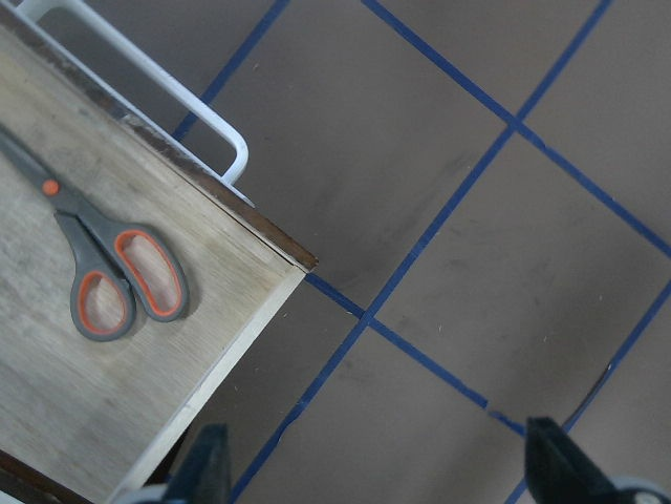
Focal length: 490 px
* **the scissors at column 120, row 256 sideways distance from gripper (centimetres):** left: 16
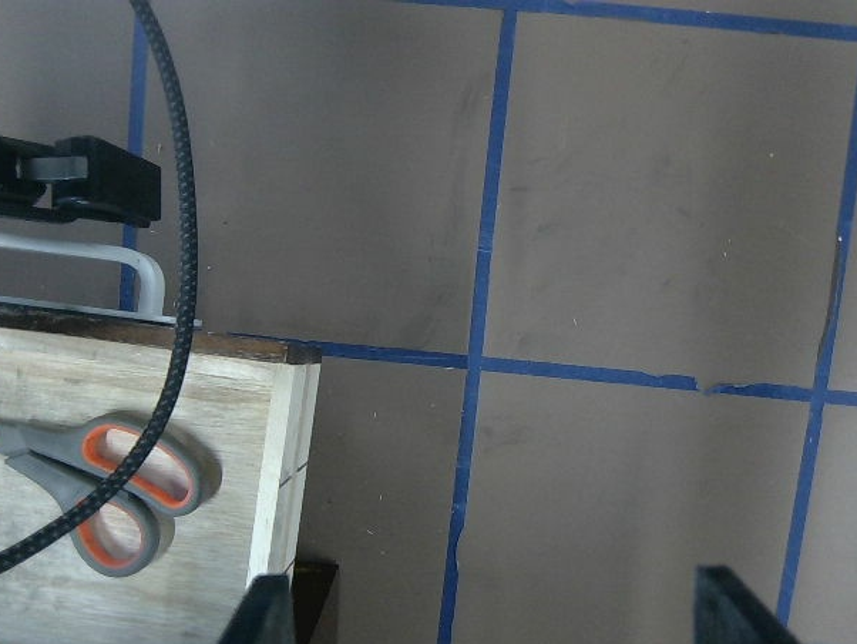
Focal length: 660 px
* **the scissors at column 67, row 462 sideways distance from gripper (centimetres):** left: 21
